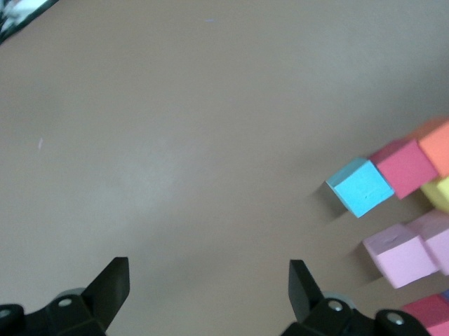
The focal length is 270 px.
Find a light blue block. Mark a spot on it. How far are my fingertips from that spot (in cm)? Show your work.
Where the fingertips would meet: at (209, 273), depth ≈ 16.4 cm
Light blue block: at (360, 187), depth ≈ 38.4 cm
Ahead = object depth - fingertip depth = 38.4 - 16.4 = 22.0 cm
Right of the fingertips ≈ 20.0 cm
Down from the fingertips ≈ -3.8 cm
Straight-line distance = sqrt(ahead^2 + right^2 + down^2) = sqrt(22.0^2 + 20.0^2 + (-3.8)^2) = 30.0 cm
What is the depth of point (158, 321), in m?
0.521
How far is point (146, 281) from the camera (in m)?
0.513
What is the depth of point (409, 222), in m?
0.438
